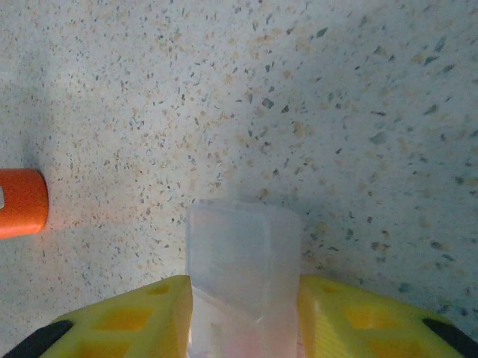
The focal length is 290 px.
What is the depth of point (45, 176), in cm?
22.3
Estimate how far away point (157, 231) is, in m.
0.14
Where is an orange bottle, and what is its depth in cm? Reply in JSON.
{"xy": [20, 202], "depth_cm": 20.4}
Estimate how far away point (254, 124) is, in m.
0.11
